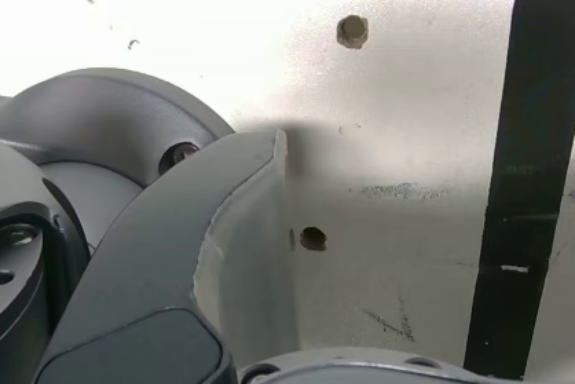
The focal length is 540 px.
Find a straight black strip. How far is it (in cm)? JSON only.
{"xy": [533, 187], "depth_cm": 15.3}
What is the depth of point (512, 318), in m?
0.173
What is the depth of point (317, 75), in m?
0.153
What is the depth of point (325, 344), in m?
0.195
